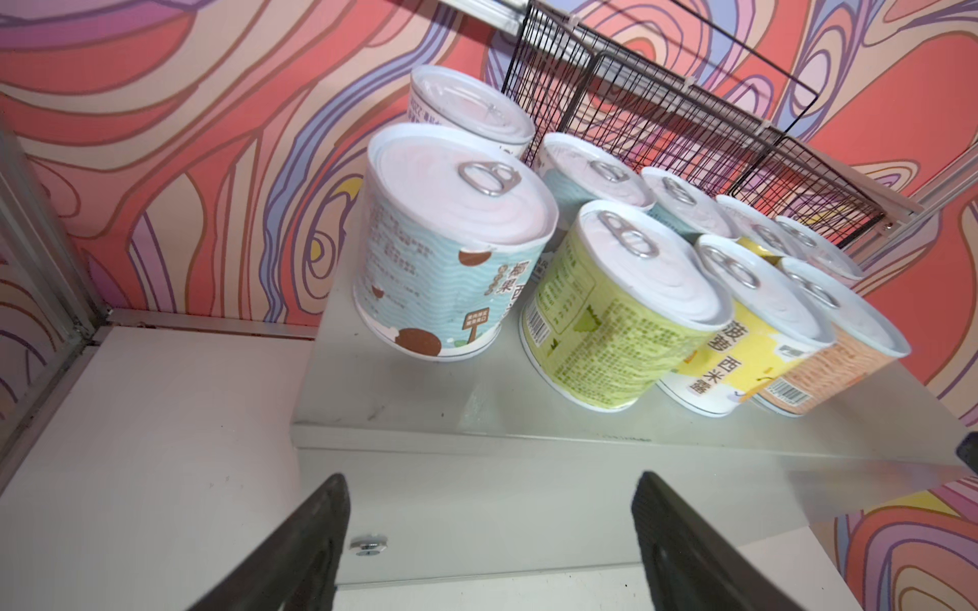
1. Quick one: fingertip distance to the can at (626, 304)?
81 millimetres
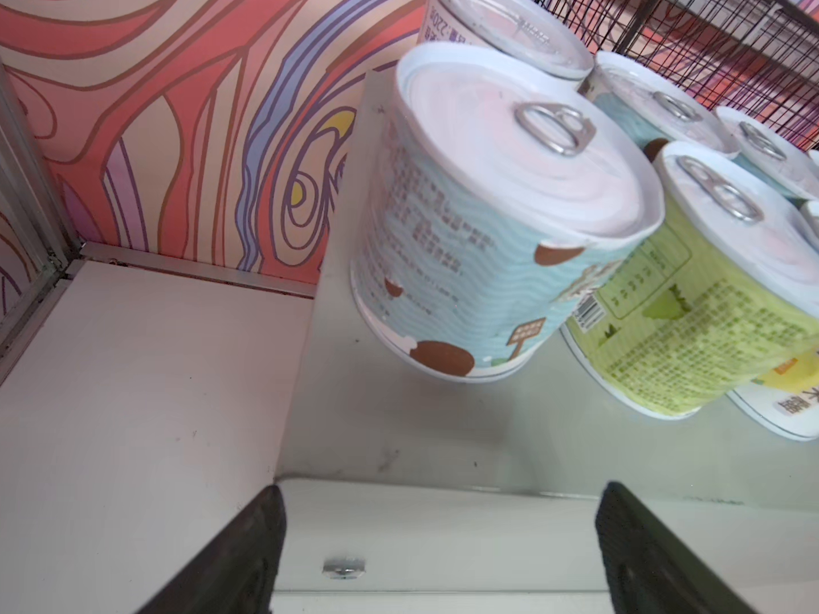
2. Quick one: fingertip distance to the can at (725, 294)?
99 millimetres
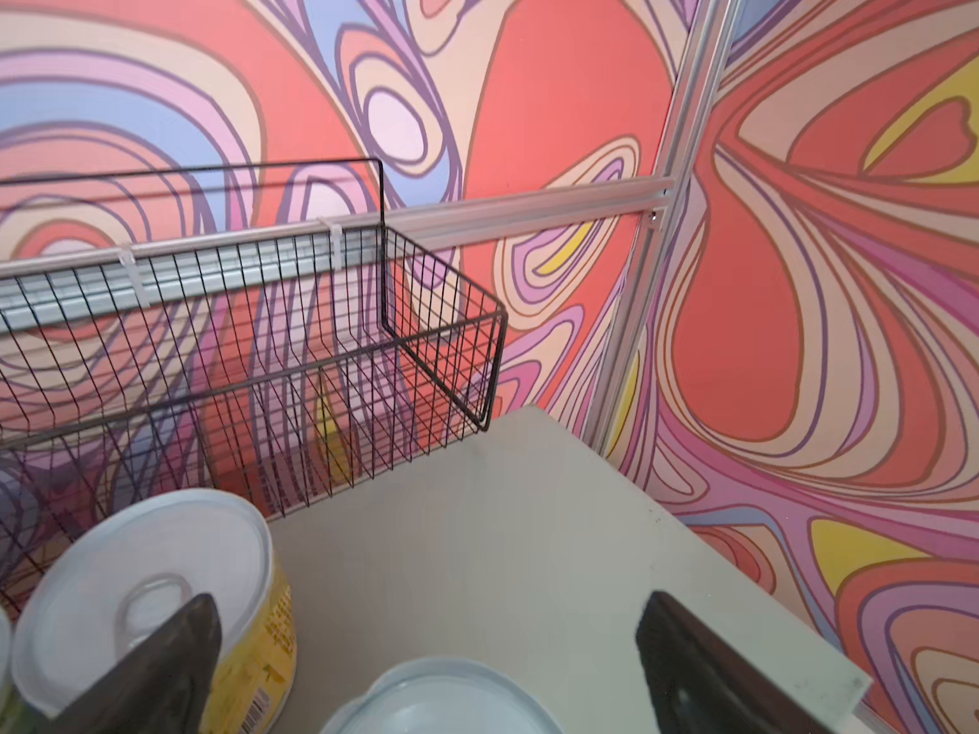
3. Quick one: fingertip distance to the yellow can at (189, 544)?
108 millimetres
